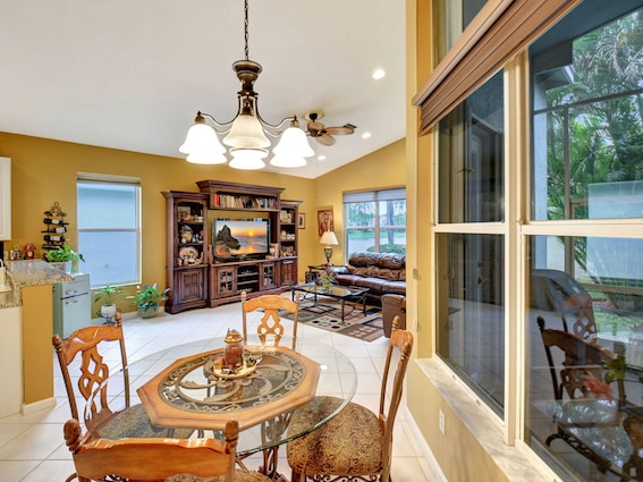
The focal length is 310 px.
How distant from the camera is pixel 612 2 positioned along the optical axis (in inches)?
39.5

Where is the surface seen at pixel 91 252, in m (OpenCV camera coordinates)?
(-3.55, 0.17, 4.75)

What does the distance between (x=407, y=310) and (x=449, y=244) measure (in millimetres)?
642

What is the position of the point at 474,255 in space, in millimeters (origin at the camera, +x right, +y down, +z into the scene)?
(869, 83, 1799)

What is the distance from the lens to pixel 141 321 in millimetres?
4879

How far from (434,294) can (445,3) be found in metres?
1.93

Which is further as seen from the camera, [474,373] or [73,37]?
[73,37]

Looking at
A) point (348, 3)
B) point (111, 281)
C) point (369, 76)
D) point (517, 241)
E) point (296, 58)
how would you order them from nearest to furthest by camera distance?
point (517, 241) → point (348, 3) → point (296, 58) → point (369, 76) → point (111, 281)

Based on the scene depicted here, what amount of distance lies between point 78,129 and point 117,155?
2.56 feet

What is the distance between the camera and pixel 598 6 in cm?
105

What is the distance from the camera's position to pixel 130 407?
157 centimetres

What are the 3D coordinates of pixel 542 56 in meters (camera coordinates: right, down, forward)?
(0.89, -0.74, 1.28)

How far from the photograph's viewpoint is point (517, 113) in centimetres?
132

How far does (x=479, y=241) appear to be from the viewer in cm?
172

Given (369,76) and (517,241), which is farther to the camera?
(369,76)

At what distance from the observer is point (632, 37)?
3.11 ft

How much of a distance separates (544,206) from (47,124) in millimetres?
5223

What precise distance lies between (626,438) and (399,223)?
6.01 m

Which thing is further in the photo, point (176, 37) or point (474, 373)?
point (176, 37)

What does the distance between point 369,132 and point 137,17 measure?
162 inches

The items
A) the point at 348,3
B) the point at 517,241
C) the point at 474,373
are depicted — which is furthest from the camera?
the point at 348,3

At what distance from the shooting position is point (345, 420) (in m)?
1.60

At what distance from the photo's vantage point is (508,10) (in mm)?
1159
